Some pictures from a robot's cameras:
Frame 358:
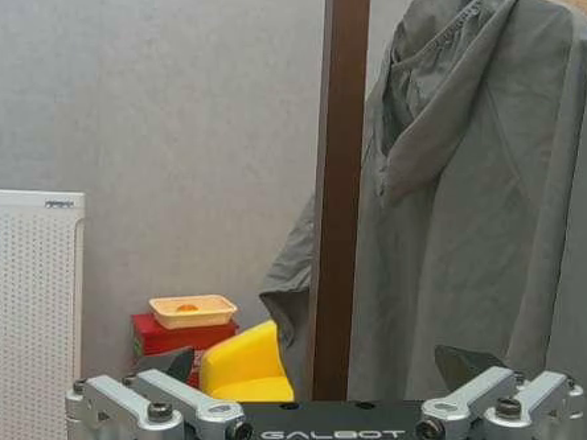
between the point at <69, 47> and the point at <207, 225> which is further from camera The point at <207, 225>
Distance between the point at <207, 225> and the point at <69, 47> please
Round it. Roughly 0.8 m
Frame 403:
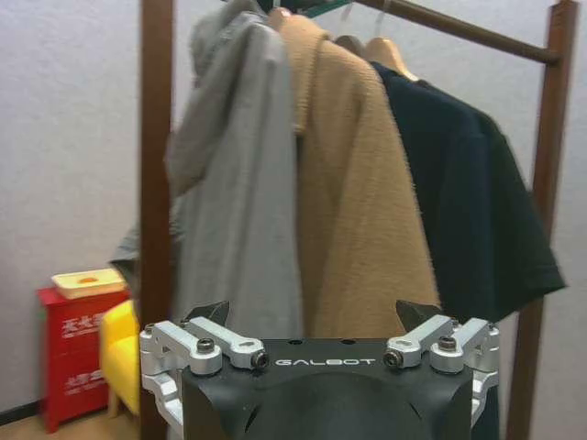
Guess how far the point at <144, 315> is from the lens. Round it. Roughly 0.3 m
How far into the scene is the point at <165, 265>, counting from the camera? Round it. Roughly 0.3 m
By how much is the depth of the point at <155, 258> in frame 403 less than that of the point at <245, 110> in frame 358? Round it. 1.7 m
